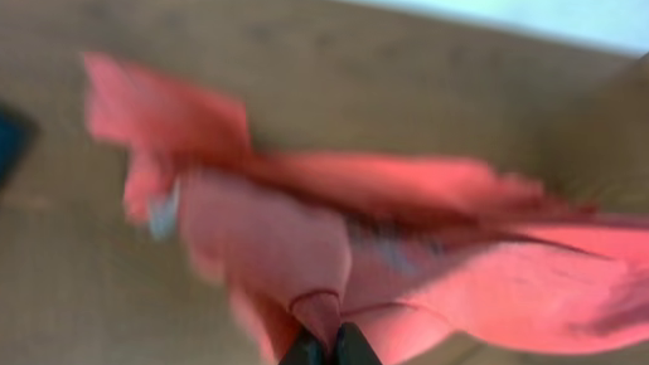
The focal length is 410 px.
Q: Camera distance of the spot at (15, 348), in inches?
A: 13.8 inches.
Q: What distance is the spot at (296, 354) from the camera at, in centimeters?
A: 7.3 centimeters.
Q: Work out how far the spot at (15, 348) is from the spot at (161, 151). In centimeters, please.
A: ~22.3 centimeters
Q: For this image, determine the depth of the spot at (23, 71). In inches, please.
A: Approximately 17.4 inches.
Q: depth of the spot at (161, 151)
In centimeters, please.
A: 45.0 centimeters, roughly.
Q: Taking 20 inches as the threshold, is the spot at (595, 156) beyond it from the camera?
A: Yep
